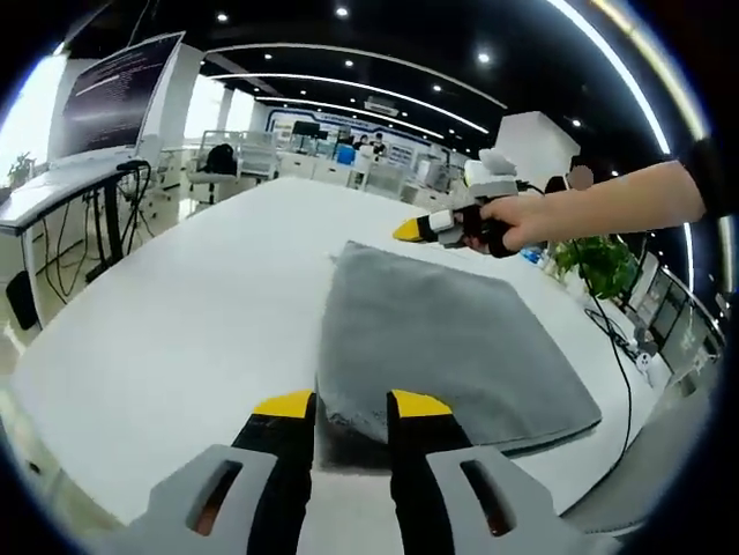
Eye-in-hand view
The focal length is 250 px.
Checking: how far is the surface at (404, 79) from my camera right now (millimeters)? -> approx. 3461 mm
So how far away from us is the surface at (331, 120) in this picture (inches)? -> approx. 199.8 in
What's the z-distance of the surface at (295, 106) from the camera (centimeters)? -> approx. 488.6 cm
